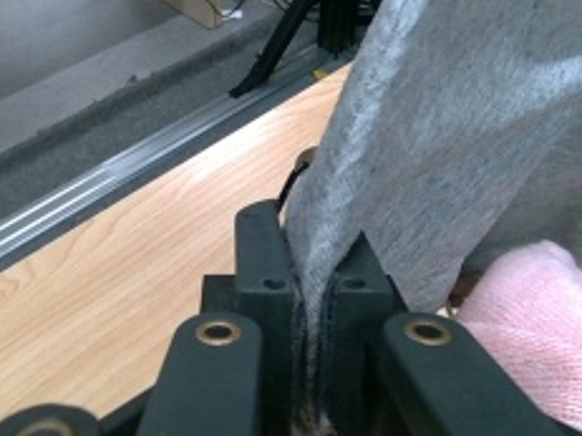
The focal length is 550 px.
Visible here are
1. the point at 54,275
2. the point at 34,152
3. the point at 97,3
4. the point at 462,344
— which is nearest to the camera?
the point at 462,344

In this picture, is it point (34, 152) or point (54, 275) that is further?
point (34, 152)

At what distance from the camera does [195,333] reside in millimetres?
70

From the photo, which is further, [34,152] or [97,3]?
[97,3]

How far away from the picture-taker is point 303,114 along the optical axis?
1.671 feet

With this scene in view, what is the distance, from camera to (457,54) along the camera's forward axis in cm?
10.2

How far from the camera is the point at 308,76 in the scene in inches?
60.23

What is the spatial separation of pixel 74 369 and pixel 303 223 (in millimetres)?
301

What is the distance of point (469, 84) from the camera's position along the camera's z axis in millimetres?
114

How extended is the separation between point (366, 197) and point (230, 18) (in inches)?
67.76

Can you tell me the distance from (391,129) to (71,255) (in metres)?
0.355

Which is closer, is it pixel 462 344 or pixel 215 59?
pixel 462 344

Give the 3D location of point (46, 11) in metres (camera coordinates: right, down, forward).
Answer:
(-0.788, -0.667, 1.682)

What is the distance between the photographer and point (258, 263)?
89 millimetres

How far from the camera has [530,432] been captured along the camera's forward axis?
0.055 metres

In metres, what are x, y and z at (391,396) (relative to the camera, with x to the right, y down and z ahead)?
(0.013, 0.023, 0.073)

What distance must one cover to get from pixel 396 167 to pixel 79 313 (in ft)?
1.045

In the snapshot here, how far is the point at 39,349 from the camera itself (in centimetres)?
34.8

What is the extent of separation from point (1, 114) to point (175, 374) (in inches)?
60.20

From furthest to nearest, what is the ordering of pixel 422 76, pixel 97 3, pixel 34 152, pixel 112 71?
pixel 97 3, pixel 112 71, pixel 34 152, pixel 422 76

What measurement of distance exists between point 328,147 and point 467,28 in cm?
3.5

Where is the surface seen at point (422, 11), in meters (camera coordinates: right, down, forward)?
(0.020, -0.032, 0.086)

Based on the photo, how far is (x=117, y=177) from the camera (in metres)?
1.241
